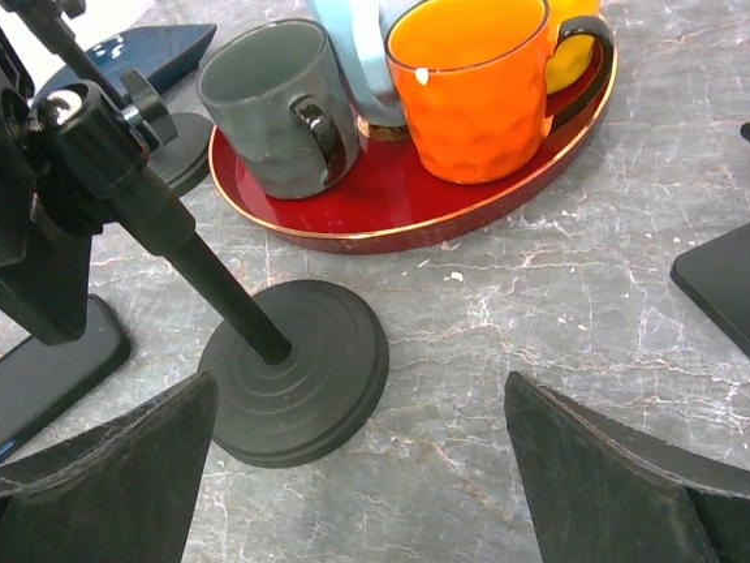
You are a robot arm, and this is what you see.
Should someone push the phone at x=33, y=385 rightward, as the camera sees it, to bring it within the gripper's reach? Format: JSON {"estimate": "yes"}
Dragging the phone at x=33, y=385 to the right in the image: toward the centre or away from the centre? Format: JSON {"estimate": "toward the centre"}
